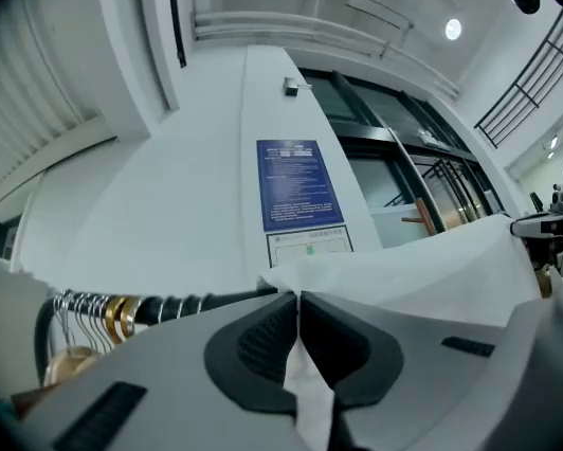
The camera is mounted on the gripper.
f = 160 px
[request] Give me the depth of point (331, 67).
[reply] 75.4 inches
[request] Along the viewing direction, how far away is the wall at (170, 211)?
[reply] 21.9 inches
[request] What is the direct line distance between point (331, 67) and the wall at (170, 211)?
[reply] 126.7 inches
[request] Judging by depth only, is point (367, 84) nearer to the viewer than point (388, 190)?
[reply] No
